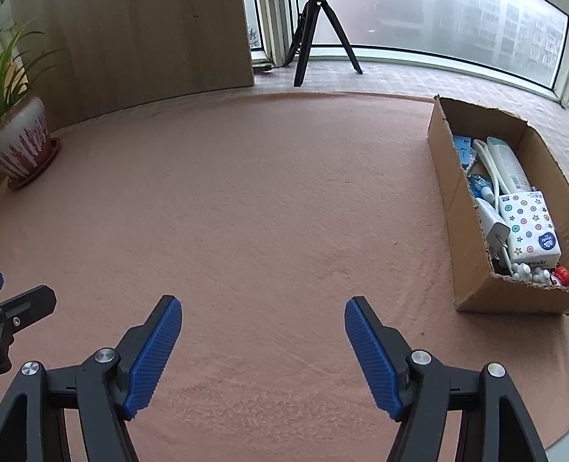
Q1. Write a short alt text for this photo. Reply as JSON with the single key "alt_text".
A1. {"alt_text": "A gripper with blue-padded fingers over a bare pinkish-brown surface, with a filled cardboard box on the right and a potted plant on the left."}

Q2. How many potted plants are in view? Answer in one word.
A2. One

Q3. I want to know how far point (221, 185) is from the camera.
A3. I'd estimate 30.1 cm.

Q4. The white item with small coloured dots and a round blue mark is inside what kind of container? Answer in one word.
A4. Box

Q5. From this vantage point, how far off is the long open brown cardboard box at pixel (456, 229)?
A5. It's roughly 22.1 cm from the lens.

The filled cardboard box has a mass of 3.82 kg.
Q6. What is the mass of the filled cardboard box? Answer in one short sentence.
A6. The filled cardboard box has a mass of 3.82 kg.

